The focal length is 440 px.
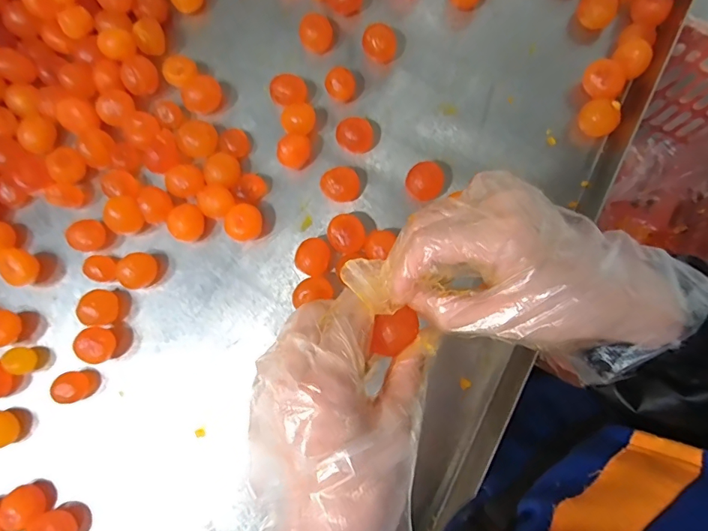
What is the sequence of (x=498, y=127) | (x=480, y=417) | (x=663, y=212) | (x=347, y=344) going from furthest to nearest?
(x=663, y=212) > (x=498, y=127) > (x=480, y=417) > (x=347, y=344)

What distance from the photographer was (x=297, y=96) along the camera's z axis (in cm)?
39.4

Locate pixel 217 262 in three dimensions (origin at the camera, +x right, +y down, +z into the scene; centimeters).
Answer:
(-11.8, -0.3, 38.7)

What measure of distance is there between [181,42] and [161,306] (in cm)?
25.1

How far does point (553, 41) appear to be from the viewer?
41.8 centimetres

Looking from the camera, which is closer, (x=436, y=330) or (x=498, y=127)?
(x=436, y=330)

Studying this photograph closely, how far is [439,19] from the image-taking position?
42.3 centimetres

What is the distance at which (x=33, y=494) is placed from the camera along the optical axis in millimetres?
351

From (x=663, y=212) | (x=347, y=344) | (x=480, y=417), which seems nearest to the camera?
(x=347, y=344)

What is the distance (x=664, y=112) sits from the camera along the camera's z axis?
0.669 metres

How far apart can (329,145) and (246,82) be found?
0.331 ft

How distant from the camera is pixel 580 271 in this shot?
7.63 inches

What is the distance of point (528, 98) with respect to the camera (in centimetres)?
40.2

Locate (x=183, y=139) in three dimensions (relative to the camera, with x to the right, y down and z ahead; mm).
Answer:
(-148, -109, 386)

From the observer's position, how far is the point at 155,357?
1.234ft

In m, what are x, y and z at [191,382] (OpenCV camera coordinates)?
(-0.135, 0.097, 0.371)

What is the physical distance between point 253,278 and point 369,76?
0.211 m

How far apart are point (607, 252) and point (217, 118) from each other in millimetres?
343

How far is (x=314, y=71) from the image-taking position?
1.353 ft

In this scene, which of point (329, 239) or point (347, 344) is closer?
point (347, 344)

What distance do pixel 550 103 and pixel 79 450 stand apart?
19.79 inches

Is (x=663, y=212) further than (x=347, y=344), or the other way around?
(x=663, y=212)

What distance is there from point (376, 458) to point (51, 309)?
1.095ft
